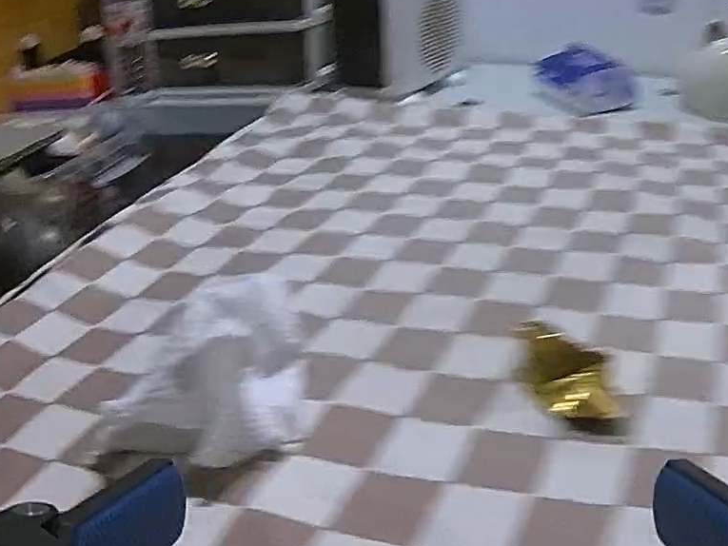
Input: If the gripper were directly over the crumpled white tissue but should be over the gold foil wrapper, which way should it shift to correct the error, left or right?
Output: right
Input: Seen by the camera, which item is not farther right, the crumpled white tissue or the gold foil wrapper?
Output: the crumpled white tissue
